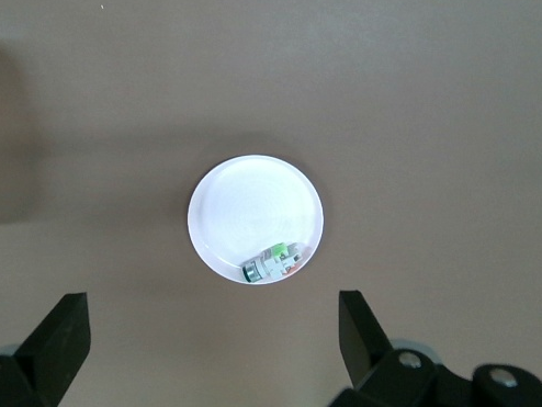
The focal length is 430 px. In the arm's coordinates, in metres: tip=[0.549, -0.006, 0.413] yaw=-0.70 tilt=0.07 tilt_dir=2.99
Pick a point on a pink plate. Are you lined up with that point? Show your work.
Pink plate: at (250, 203)
Where the gripper would land: (249, 142)
Error right in the image ≈ 0.001 m
Error up in the image ≈ -0.085 m
Image right, in the arm's axes = (cos(yaw), sin(yaw)) = (cos(-0.70), sin(-0.70)) = (0.765, -0.644)
Image up, in the arm's axes = (-sin(yaw), cos(yaw)) = (0.644, 0.765)
Move = error right × image right + error up × image up = 0.001 × (0.765, -0.644) + (-0.085) × (0.644, 0.765) = (-0.054, -0.066) m
Goal = tip + move = (0.549, -0.006) + (-0.054, -0.066) = (0.495, -0.072) m
Length of the move = √((-0.054)² + (-0.066)²) = 0.085 m
Lined up (within 0.02 m)? 0.085 ≥ 0.02, so no
